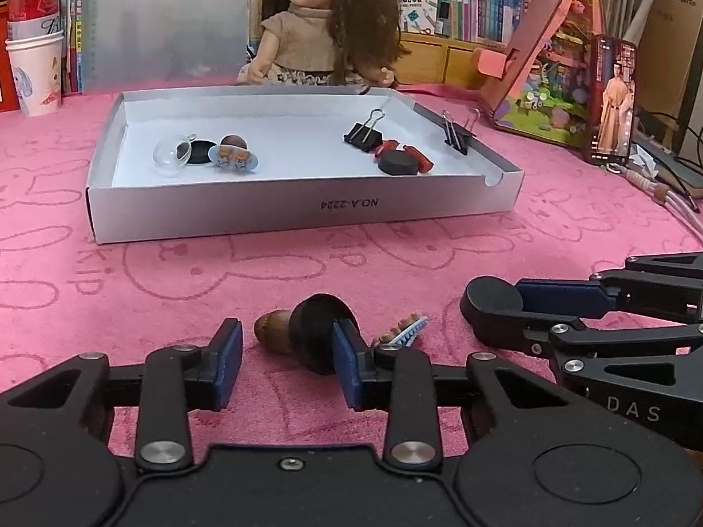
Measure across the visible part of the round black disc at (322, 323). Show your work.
Real size ≈ 2.8 cm
Opposite edges: (301, 364), (336, 298)
Size in the image = √((336 - 301)² + (364 - 298)²) = 75 px
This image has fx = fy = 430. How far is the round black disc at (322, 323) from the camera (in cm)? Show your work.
Distance = focal length · real size / size in the image = 430 · 2.8 / 75 = 16.1 cm
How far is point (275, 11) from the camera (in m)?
0.500
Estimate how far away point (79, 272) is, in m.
0.209
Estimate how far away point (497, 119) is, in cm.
49.6
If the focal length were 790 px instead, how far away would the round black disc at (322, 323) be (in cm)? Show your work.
Distance = focal length · real size / size in the image = 790 · 2.8 / 75 = 29.5 cm
